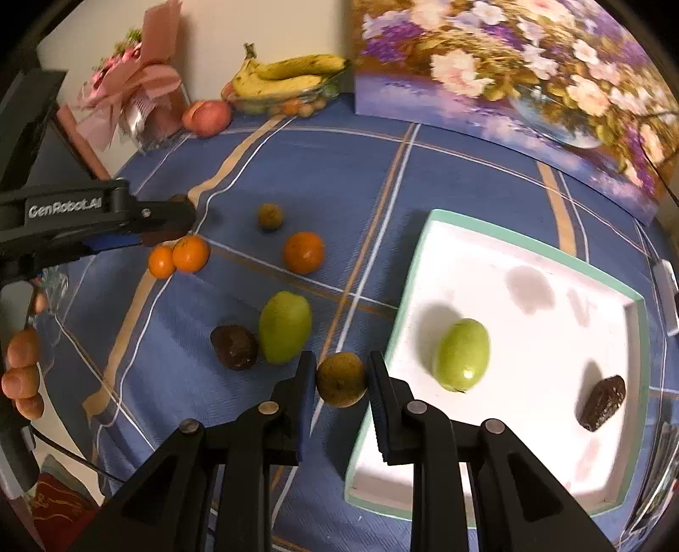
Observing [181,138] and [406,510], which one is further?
[181,138]

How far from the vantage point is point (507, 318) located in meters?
0.184

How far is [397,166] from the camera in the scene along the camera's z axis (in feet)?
0.885

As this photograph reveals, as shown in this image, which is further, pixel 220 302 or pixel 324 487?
pixel 220 302

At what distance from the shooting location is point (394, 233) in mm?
232

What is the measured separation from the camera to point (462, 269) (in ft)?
0.682

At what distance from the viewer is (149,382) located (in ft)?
0.634

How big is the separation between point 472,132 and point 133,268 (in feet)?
1.655

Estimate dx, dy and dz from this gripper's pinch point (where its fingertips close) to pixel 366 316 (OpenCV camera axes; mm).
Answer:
(21, -17, 74)

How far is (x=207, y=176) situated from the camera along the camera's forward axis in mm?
312

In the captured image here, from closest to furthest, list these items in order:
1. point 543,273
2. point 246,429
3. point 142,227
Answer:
point 246,429
point 142,227
point 543,273

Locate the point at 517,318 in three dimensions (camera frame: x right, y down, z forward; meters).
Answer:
(0.153, 0.023, 0.183)

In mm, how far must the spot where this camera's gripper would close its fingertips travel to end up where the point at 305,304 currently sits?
69

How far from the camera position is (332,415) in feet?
0.567

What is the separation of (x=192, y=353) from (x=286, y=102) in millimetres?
396

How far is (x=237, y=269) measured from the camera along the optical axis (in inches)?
9.25

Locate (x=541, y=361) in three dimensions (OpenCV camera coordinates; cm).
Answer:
(17.1, 5.9, 16.3)

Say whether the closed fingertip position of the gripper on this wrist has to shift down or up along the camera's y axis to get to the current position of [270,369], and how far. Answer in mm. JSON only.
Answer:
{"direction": "down", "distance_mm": 24}

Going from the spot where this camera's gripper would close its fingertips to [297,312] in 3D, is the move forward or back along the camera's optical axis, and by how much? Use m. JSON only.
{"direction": "forward", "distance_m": 0.051}

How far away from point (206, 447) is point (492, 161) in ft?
1.264

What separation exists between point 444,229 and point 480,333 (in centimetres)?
10.5

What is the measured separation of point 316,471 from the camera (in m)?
0.154

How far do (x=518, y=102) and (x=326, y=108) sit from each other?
1.011ft

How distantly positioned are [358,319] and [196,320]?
0.149 metres

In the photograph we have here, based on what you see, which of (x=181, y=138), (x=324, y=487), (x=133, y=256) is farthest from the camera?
(x=181, y=138)

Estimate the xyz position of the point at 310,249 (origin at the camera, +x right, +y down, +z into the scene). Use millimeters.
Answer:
(-22, -34, 208)

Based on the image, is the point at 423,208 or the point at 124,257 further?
the point at 124,257
